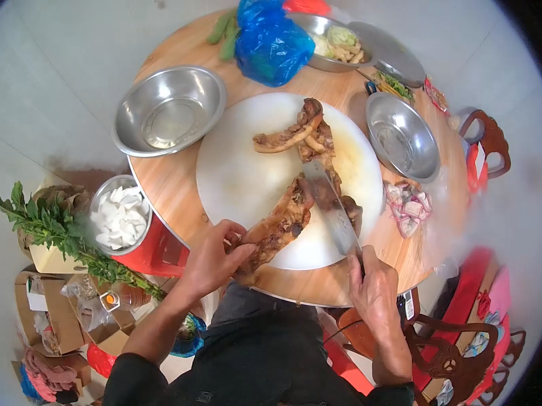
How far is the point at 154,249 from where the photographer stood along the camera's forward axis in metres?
0.633

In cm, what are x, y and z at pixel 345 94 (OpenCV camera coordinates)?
(24.1, -33.8, 56.0)

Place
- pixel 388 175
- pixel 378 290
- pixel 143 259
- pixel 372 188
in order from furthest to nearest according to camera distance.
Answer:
pixel 143 259, pixel 388 175, pixel 372 188, pixel 378 290

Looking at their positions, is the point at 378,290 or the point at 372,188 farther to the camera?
the point at 372,188

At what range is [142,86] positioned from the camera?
0.380m

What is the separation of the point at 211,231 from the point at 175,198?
0.531 feet

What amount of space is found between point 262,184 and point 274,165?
4.8 cm

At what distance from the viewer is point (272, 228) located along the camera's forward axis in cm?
36.9

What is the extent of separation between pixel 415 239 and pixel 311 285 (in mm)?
323

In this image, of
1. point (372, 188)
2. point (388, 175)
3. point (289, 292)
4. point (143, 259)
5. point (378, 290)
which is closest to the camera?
point (378, 290)

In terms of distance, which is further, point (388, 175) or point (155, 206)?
point (388, 175)

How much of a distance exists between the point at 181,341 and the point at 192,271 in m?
0.776

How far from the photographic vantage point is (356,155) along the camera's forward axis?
1.534ft

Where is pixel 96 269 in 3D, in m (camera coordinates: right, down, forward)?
(-0.683, 0.267, 0.581)

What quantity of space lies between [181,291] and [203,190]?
202mm

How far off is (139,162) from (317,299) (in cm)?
50.8

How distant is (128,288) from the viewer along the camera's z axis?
759 mm

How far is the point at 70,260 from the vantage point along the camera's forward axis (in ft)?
1.878

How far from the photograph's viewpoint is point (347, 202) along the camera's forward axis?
39.1cm

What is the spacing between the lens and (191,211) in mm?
412

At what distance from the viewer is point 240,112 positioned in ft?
1.426

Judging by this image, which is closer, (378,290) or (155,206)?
(378,290)

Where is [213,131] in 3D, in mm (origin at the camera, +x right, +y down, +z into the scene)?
(-124, -159, 426)
